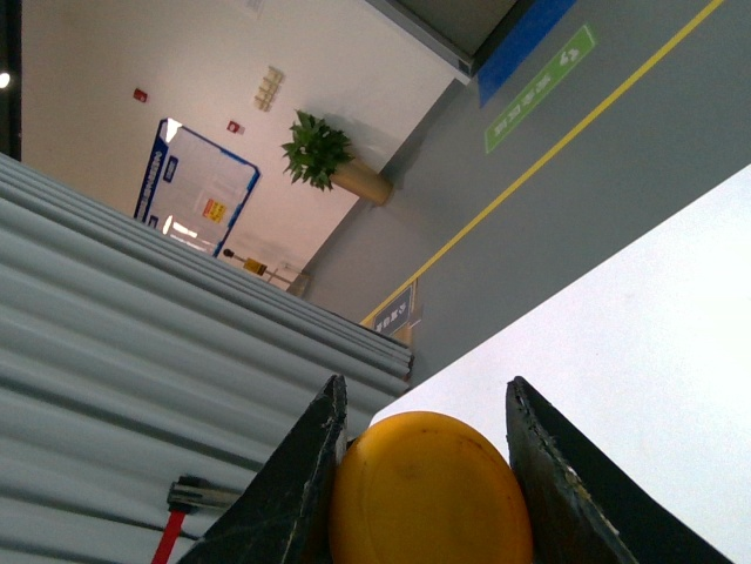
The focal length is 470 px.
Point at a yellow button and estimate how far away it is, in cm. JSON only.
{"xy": [428, 495], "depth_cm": 7.6}
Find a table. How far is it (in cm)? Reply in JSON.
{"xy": [657, 354], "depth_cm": 41.4}
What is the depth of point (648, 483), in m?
0.37
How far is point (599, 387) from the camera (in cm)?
45.3
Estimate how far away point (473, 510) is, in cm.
7.6
